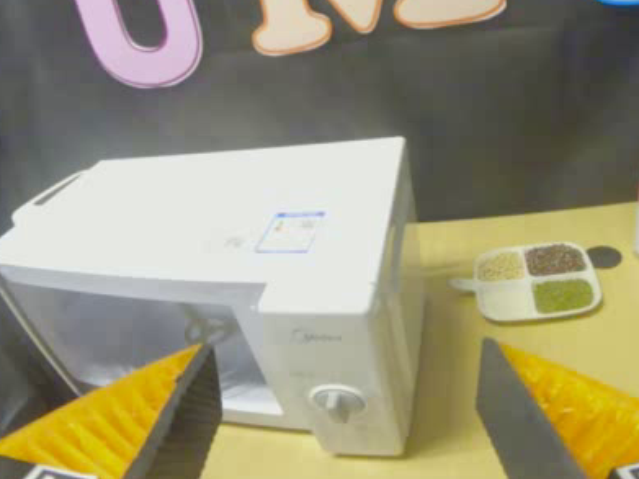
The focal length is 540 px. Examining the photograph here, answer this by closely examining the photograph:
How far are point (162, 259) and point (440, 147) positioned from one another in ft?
1.526

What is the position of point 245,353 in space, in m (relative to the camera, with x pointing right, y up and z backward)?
(-0.083, -0.151, -0.581)

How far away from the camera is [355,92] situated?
70.8 cm

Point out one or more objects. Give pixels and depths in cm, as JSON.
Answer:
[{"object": "divided tray", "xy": [543, 282], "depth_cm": 61.3}, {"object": "microwave", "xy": [260, 270], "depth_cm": 38.1}]

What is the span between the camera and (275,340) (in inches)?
14.38

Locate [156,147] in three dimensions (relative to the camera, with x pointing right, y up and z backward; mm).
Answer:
(-290, 174, -876)

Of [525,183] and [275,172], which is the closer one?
[275,172]

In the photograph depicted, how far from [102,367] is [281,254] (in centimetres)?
35.0

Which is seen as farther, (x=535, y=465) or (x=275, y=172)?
(x=275, y=172)

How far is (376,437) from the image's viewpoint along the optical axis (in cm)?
42.5

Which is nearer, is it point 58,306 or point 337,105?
point 58,306

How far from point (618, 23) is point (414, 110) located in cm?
32.1

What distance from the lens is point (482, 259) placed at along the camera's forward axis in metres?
0.690

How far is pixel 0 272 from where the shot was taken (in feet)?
1.527

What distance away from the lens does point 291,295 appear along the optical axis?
0.349m

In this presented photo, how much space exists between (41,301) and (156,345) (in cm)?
15.5

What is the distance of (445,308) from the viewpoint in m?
0.639

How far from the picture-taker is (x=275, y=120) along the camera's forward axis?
2.541ft
